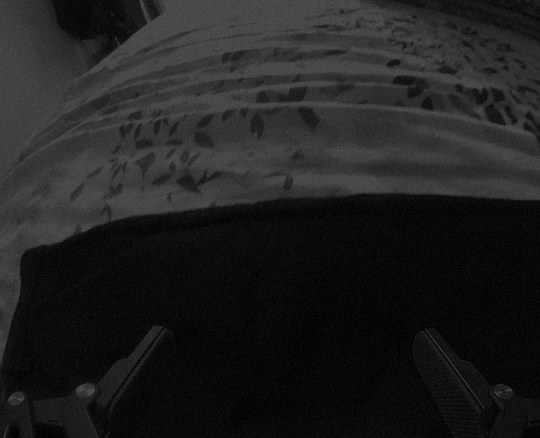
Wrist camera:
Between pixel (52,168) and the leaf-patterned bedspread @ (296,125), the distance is 32.7 cm.
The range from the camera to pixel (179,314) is 14.2 cm.
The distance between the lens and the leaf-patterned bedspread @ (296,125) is 23.3 cm.
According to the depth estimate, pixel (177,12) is 75.0 cm from the camera.
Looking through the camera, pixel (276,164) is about 21.1 cm away.
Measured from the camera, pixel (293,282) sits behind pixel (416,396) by 4.4 cm.
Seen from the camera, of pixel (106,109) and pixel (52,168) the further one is pixel (106,109).
